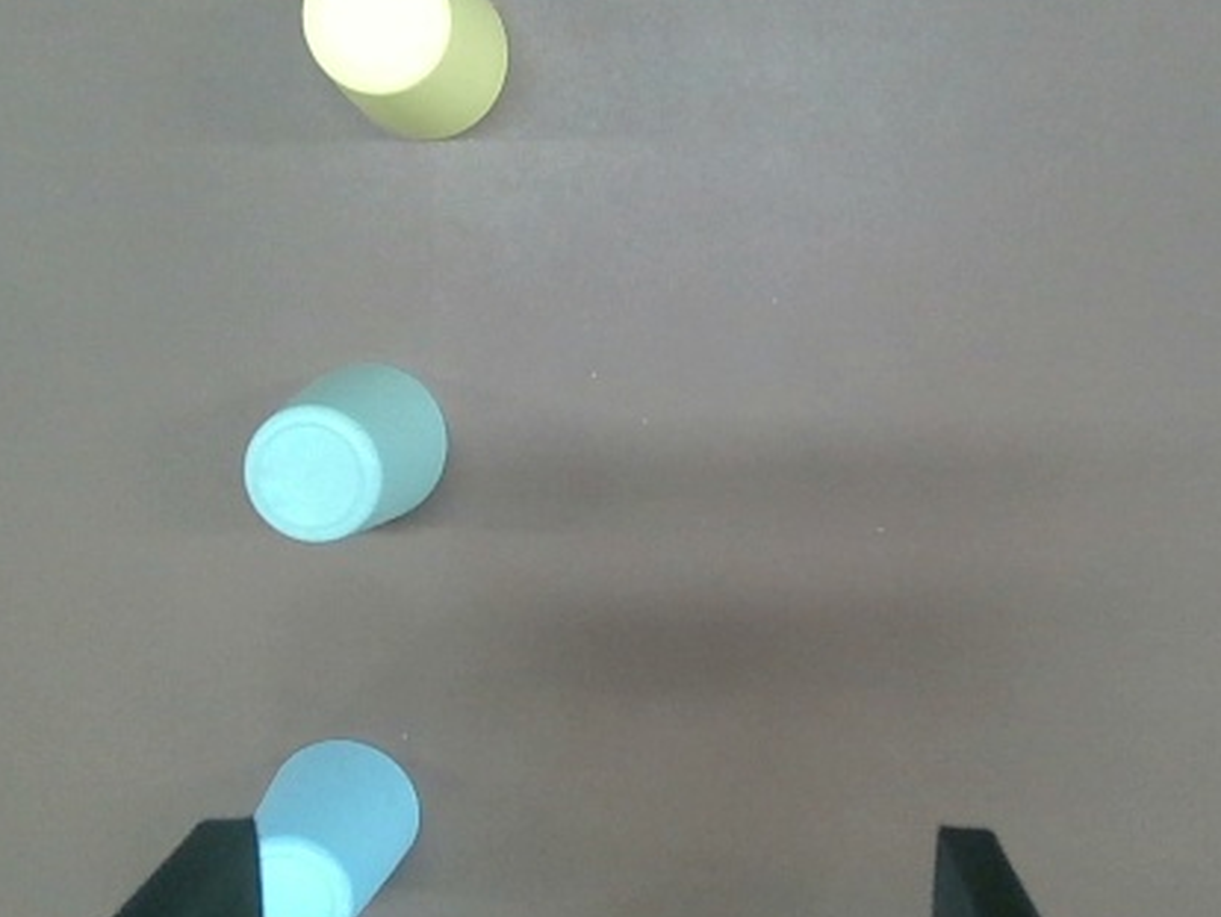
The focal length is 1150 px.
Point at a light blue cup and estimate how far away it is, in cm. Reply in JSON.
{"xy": [346, 461], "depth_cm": 45.5}
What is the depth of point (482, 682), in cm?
55.9
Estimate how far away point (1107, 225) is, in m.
0.521
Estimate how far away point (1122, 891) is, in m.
0.574
